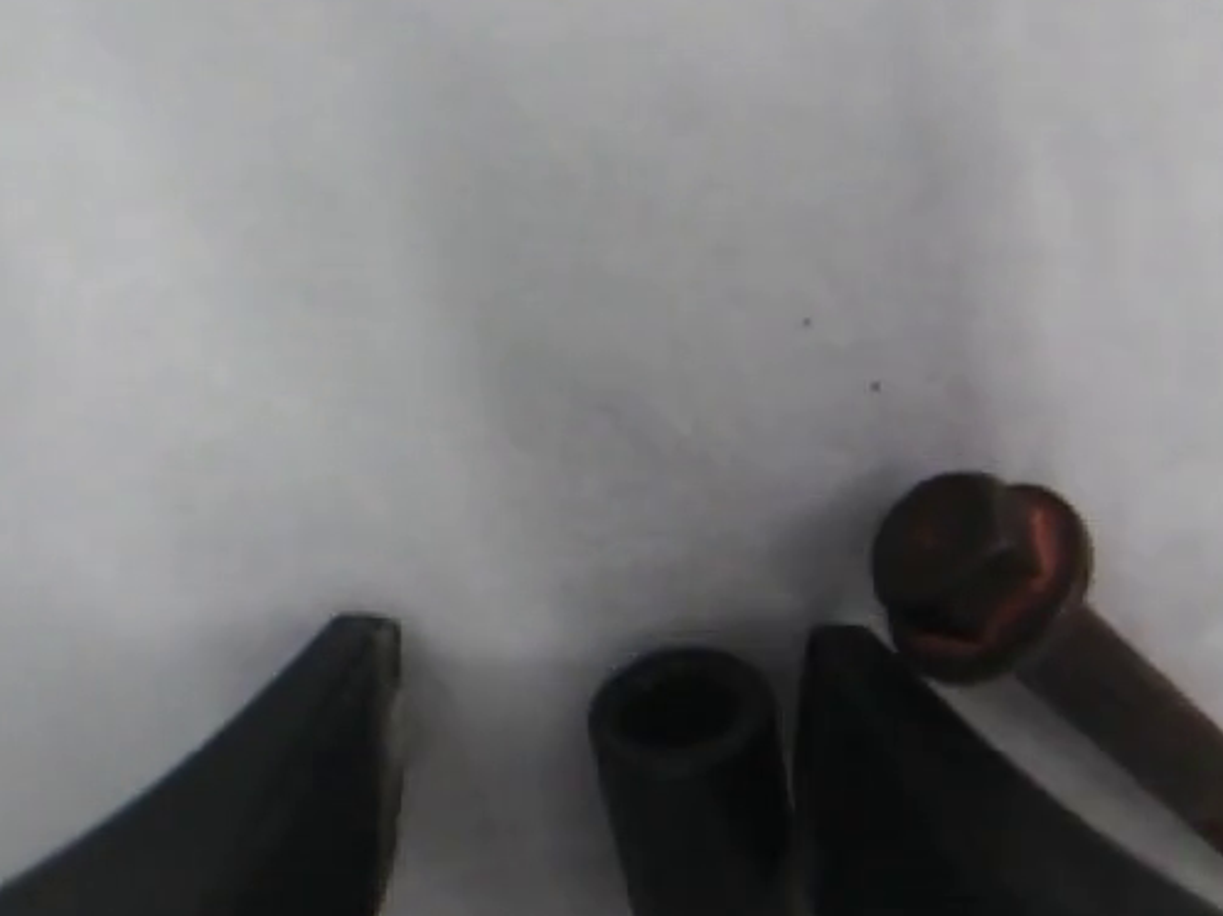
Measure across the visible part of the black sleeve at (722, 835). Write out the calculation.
Real span ≈ 1.7 cm
Edge pixels: (619, 852), (792, 825)
Apparent span = √((792 - 619)² + (852 - 825)²) = 175 px
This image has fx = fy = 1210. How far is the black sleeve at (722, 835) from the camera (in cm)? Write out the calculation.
Distance = focal length · real span / apparent span = 1210 · 1.7 / 175 = 11.8 cm
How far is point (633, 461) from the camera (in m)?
0.119
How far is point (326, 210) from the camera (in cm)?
10.9
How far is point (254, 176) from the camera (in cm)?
10.7
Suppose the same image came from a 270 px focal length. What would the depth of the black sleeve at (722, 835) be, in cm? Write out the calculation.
Distance = focal length · real span / apparent span = 270 · 1.7 / 175 = 2.6 cm
